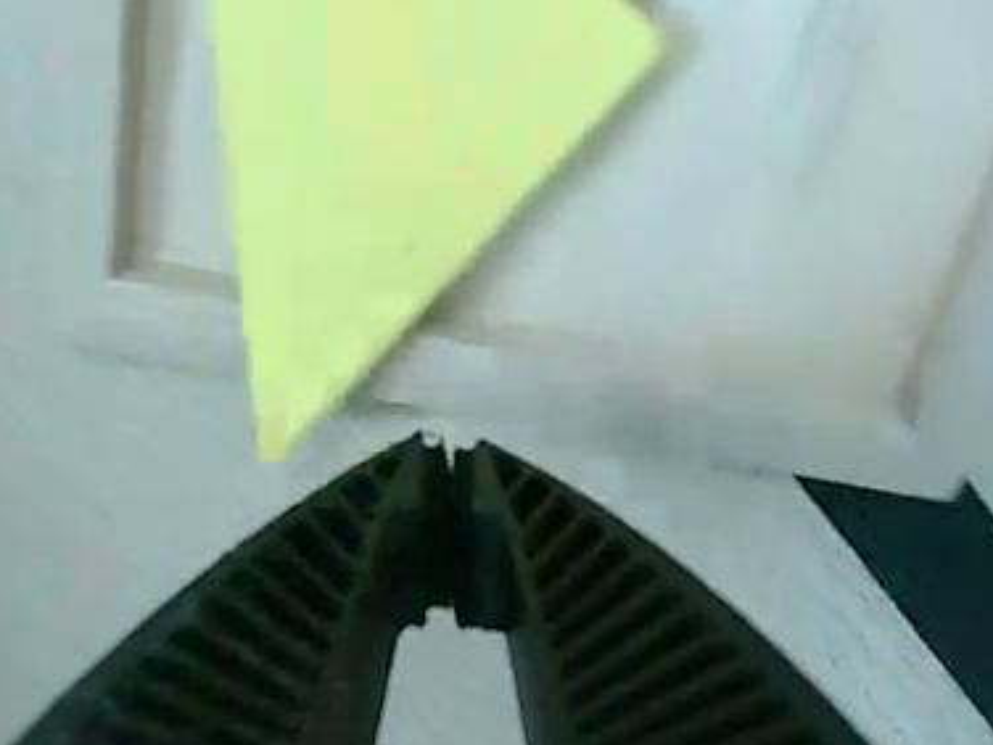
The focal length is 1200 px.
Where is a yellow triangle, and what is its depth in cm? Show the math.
Position in the image: (418, 43)
Edges: (216, 80), (655, 35)
Span in the image = √((655 - 216)² + (80 - 35)²) = 441 px
Real span ≈ 5.1 cm
Depth = focal length × real span / span in the image = 1200 × 5.1 / 441 = 13.9 cm
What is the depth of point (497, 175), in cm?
14.3
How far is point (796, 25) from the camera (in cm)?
13.6
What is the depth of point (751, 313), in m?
0.153
